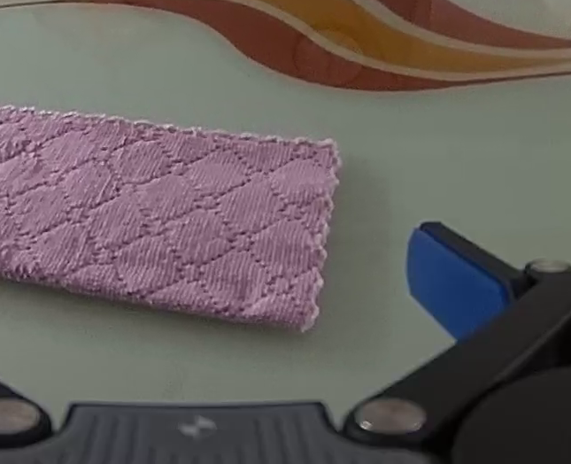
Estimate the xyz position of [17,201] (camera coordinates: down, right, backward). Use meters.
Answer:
(-0.012, -0.137, -0.321)

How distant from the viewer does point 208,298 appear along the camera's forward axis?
0.291m

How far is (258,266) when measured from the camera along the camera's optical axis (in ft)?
0.985

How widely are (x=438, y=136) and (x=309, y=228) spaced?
9.7 cm

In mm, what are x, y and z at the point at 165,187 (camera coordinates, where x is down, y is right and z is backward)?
(-22, -60, -326)

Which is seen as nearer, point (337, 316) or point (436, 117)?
point (337, 316)

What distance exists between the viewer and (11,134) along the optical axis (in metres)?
0.350

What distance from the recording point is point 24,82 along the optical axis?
380 millimetres

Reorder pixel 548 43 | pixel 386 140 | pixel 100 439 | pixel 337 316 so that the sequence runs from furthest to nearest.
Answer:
pixel 548 43 → pixel 386 140 → pixel 337 316 → pixel 100 439

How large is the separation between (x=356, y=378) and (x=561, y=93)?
0.711 feet

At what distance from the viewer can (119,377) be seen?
0.894 feet

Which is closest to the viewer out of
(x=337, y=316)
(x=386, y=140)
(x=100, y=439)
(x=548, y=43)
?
(x=100, y=439)

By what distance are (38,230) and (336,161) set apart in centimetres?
15.3

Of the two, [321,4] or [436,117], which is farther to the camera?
[321,4]

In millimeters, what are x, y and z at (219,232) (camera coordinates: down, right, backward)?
(0, -31, -311)

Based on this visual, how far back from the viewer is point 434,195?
329mm

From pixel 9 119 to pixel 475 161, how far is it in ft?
0.864

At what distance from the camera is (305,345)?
0.932 feet

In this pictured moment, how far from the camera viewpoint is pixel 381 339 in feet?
0.936

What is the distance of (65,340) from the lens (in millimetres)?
282

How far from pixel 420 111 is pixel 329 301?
0.130m

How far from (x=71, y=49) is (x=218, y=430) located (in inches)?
15.18

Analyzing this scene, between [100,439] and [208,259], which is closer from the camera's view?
[100,439]
